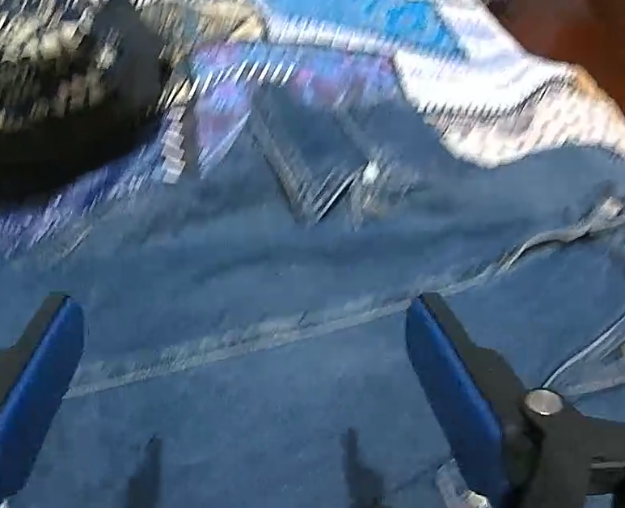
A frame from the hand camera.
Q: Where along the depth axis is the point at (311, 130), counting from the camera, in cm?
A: Approx. 33.5cm.
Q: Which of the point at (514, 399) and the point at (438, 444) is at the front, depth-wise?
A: The point at (514, 399).
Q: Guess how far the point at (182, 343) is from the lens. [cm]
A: Approx. 25.6cm.
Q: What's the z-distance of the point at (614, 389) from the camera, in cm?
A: Approx. 24.4cm.
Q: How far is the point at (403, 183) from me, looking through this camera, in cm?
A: Approx. 33.9cm.
